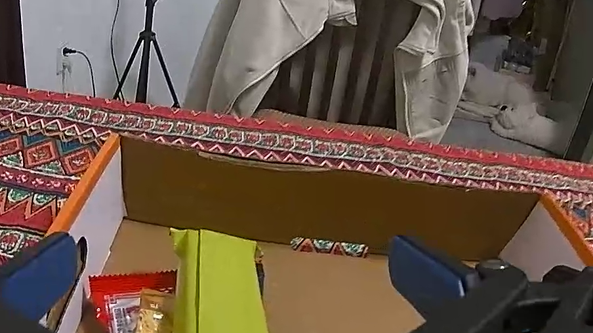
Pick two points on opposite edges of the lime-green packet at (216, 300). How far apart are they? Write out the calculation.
True size ≈ 3.8 cm
Edges: (176, 300), (262, 300)
Size in the image = 262 − 176 = 86 px
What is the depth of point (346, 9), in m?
1.005
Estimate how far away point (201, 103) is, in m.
1.125
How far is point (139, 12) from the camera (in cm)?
167.2
